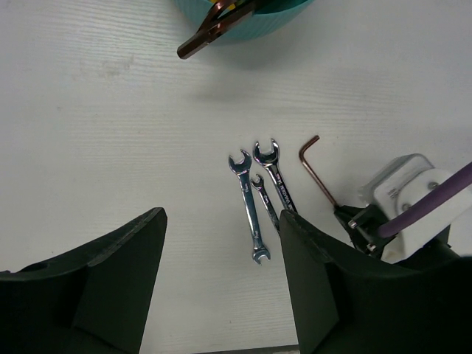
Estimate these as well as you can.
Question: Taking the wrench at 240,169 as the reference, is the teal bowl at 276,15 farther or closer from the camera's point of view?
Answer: closer

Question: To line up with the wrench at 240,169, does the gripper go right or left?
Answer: right

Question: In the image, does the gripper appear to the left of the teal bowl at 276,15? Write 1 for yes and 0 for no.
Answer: 1

